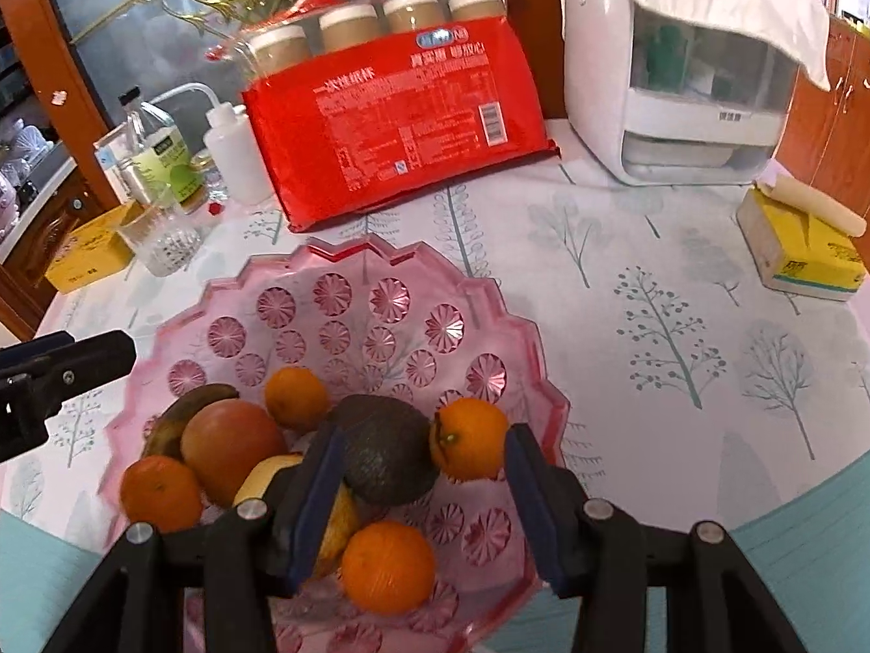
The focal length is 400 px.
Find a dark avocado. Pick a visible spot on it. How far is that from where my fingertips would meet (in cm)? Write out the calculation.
Where the fingertips would meet: at (426, 437), depth: about 12.9 cm
Dark avocado: at (391, 469), depth: about 18.2 cm
Ahead = object depth - fingertip depth = 18.2 - 12.9 = 5.3 cm
Right of the fingertips: about -1.7 cm
Down from the fingertips: about 3.1 cm
Straight-line distance = sqrt(ahead^2 + right^2 + down^2) = sqrt(5.3^2 + (-1.7)^2 + 3.1^2) = 6.4 cm
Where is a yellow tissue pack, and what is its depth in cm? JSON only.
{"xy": [95, 252], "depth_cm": 39.1}
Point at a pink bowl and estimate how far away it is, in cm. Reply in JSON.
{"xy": [373, 317], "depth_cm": 26.3}
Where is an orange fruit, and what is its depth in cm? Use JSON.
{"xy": [387, 569], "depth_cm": 14.5}
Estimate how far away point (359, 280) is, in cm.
26.2
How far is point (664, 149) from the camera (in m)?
0.317
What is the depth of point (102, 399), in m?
0.300
